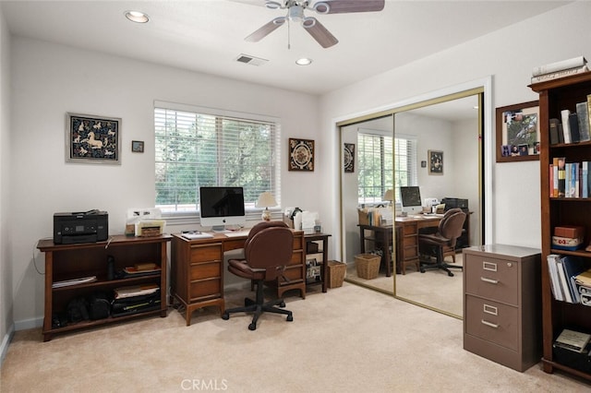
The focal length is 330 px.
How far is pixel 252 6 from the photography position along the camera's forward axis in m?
2.47

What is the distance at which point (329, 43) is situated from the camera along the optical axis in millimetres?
2377

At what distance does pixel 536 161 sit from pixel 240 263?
2.73 metres

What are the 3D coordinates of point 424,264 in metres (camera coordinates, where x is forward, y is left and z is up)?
(3.71, -1.46, -0.77)

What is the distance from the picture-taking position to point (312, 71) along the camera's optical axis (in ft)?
12.8

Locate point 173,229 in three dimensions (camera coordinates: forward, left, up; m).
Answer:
(3.74, 1.40, -0.37)

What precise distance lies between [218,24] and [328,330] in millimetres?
2797

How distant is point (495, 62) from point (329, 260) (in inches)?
118

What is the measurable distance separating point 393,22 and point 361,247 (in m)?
2.78

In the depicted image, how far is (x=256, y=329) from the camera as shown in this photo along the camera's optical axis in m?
2.93

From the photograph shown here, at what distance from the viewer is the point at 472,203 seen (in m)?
3.13

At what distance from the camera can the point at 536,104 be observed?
2.59m

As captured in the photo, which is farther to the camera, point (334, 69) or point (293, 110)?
point (293, 110)

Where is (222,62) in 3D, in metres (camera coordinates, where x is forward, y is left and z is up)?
(3.58, 0.80, 1.47)

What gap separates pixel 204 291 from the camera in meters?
3.17

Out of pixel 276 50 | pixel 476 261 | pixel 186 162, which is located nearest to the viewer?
pixel 476 261

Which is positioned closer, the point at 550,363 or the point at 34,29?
the point at 550,363

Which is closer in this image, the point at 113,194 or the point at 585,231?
the point at 585,231

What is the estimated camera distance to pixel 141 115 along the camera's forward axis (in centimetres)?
354

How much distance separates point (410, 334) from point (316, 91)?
11.1 feet

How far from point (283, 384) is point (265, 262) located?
1.09m

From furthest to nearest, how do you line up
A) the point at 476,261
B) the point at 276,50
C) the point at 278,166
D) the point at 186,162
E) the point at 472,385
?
the point at 278,166 → the point at 186,162 → the point at 276,50 → the point at 476,261 → the point at 472,385

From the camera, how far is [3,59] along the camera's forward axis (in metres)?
2.57
